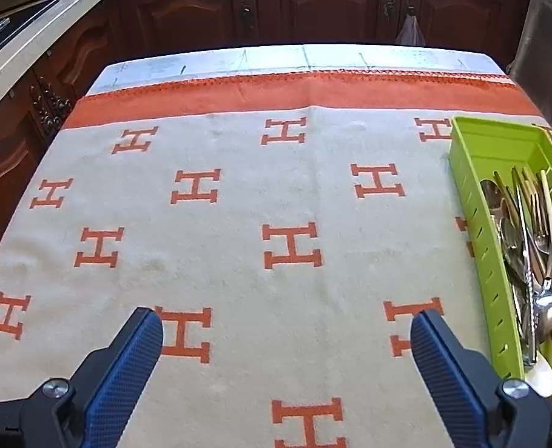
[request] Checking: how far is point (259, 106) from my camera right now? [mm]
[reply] Maybe 431 mm.
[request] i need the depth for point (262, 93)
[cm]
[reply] It's about 44.8 cm away.
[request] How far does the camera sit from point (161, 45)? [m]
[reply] That's 0.870 m.
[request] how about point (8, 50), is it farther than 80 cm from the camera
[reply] No.
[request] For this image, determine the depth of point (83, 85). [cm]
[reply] Around 67.1 cm.
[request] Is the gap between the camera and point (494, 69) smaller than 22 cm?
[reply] No.
